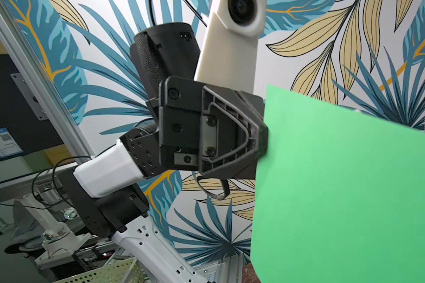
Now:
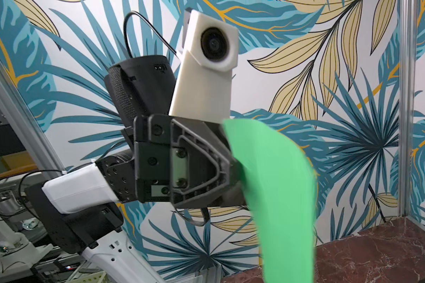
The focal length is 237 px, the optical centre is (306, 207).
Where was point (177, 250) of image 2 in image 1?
[201, 238]
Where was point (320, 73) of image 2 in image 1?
[340, 54]
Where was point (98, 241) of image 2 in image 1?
[127, 225]
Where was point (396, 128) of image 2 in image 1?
[422, 110]
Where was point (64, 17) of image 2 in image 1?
[91, 11]
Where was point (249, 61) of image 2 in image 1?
[267, 45]
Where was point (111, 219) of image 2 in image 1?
[138, 205]
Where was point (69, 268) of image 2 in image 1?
[105, 256]
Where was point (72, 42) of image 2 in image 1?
[100, 35]
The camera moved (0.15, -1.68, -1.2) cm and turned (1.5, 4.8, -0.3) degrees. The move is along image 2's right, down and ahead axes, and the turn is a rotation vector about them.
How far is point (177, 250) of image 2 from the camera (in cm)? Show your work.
In image 1: (201, 238)
Lens distortion: small
With the camera's turn undone = (201, 238) rotated by (-1.5, -4.8, 0.3) degrees = (176, 245)
Parallax in y = 245 - 250 = -5 px, too small to triangulate
Estimated depth ≈ 78.3 cm
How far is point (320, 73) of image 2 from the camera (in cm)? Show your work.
In image 1: (340, 54)
Lens distortion: small, but non-square pixels can throw off triangulation
Estimated depth ≈ 67.9 cm
